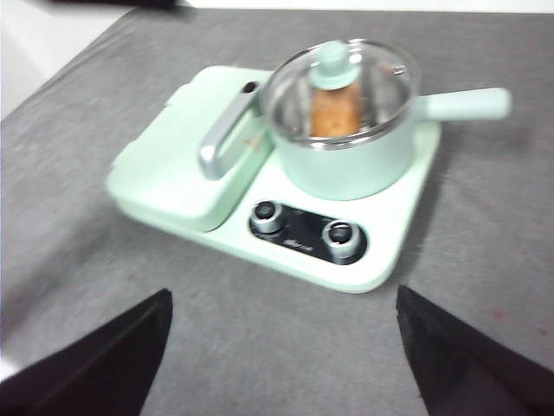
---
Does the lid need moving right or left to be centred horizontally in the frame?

Left

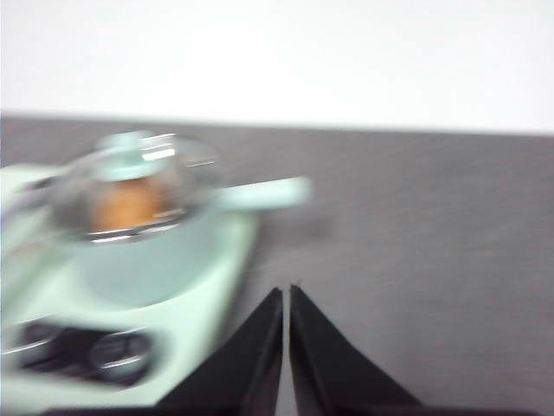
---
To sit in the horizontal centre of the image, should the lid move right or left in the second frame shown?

Right

